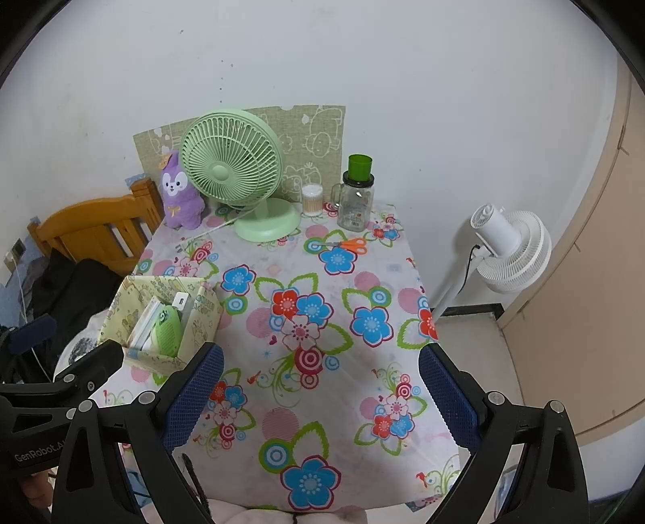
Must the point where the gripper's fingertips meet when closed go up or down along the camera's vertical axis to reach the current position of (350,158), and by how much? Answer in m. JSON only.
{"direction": "up", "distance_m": 0.293}

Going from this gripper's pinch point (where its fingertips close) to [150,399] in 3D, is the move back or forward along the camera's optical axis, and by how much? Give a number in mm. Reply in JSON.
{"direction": "back", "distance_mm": 64}

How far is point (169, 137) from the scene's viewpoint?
514mm

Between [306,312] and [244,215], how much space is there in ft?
1.085

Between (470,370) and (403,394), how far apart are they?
1.037 metres

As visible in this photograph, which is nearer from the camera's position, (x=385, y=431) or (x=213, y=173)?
(x=385, y=431)

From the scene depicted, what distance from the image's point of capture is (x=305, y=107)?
0.501 meters

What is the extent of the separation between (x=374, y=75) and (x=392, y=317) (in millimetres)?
552

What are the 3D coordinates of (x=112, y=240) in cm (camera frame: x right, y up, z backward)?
(-83.2, 14.3, -72.7)

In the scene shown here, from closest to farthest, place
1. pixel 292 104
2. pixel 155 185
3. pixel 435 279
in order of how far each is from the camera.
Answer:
pixel 292 104, pixel 155 185, pixel 435 279

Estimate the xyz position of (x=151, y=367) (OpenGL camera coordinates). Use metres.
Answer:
(-0.280, -0.152, -0.322)

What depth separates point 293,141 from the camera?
22.53 inches

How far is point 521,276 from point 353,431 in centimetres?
60.3

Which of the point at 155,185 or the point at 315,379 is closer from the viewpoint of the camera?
the point at 315,379

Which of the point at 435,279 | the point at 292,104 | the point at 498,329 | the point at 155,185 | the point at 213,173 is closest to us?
the point at 213,173

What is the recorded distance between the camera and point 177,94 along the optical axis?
1.400 ft

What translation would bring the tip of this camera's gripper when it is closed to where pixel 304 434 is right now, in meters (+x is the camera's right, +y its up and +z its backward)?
(-0.025, -0.203, -0.192)

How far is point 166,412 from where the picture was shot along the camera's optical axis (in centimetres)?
6.3

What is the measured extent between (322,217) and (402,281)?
28.0cm

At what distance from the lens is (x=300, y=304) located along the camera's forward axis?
1.569 ft

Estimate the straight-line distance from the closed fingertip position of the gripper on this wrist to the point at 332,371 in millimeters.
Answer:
289

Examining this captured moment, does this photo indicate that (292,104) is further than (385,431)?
Yes

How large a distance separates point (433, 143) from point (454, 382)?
0.686 metres

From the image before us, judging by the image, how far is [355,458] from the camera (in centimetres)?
29.5

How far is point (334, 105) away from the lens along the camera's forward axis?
49.9 cm

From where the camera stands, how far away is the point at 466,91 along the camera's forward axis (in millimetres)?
432

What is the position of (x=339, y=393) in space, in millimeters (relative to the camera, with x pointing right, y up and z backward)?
(30, -188, -366)
